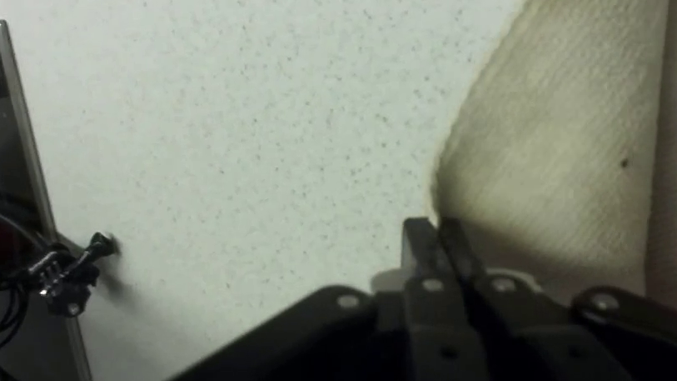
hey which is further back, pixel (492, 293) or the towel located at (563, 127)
The towel located at (563, 127).
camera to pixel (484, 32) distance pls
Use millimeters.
202 mm.
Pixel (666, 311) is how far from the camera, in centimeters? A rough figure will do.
12 cm.
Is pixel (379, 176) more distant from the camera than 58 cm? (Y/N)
N.
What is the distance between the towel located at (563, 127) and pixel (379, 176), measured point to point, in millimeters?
102 mm.
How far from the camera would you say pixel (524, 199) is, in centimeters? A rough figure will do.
17 cm.
